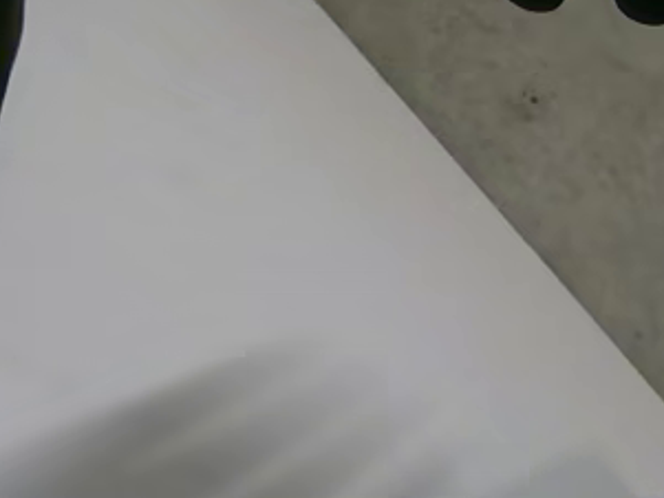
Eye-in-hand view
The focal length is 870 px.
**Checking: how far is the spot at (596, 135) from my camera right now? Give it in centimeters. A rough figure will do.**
approximately 65 centimeters

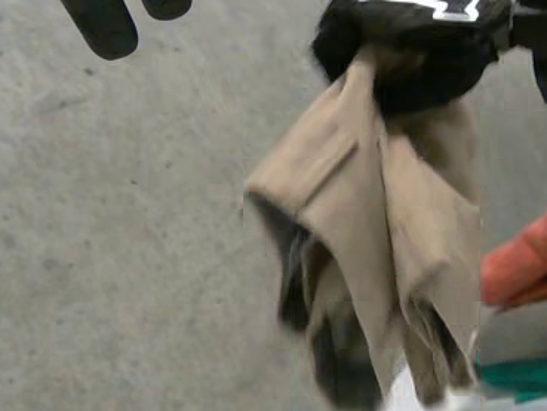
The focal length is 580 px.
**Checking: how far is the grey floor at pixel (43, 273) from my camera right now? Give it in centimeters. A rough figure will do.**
approximately 65 centimeters

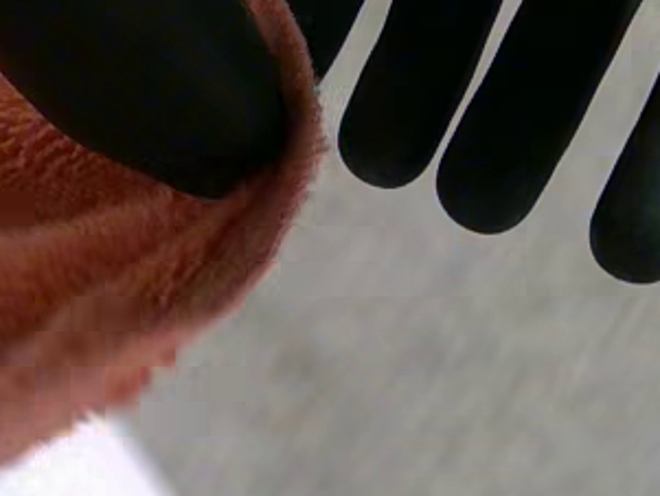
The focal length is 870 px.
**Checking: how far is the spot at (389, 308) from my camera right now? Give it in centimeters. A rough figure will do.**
approximately 69 centimeters

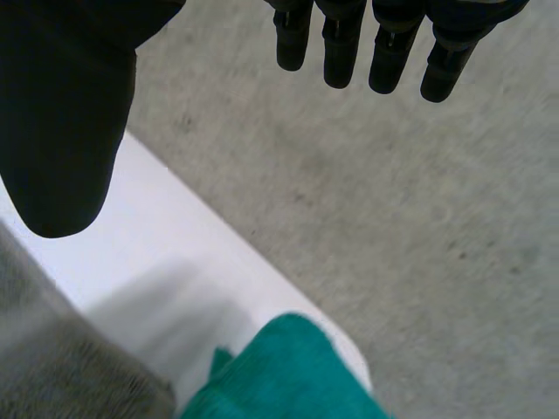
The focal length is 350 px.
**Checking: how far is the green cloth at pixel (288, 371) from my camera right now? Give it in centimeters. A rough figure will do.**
approximately 22 centimeters

